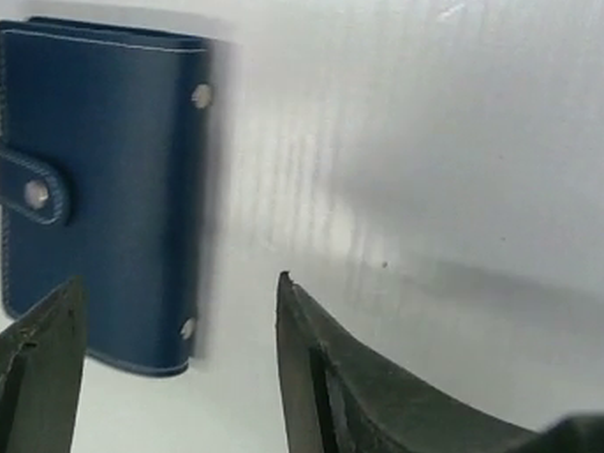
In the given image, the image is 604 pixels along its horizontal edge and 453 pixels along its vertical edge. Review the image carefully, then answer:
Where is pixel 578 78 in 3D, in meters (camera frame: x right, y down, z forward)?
(0.058, -0.032, 0.155)

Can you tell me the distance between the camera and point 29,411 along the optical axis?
9.8 centimetres

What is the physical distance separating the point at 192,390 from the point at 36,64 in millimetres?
117

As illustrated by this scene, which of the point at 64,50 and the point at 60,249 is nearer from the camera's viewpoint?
the point at 64,50

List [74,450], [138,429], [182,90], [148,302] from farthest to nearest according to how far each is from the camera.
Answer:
1. [74,450]
2. [138,429]
3. [148,302]
4. [182,90]

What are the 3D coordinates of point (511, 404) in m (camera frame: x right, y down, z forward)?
(0.051, 0.044, 0.181)

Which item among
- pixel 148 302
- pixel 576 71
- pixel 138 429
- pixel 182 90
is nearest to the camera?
pixel 576 71

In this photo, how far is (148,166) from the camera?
196 millimetres

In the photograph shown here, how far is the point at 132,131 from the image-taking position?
193 millimetres

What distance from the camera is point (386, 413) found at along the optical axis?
0.267 ft

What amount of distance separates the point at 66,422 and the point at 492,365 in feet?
0.348

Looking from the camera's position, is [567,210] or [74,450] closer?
[567,210]

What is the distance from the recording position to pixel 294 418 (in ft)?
0.411

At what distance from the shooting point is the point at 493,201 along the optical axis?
0.556 feet

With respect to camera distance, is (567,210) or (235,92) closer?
(567,210)

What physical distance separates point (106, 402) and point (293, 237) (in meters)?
0.109

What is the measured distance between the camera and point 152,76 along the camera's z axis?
0.187 m

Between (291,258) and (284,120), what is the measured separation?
0.039 meters

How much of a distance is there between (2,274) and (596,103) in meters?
0.191

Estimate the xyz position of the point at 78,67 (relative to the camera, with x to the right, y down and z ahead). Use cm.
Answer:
(-6.5, -4.6, 19.4)

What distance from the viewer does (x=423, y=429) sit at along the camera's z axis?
3.01 inches

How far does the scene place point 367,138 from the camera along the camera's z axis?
0.590 feet
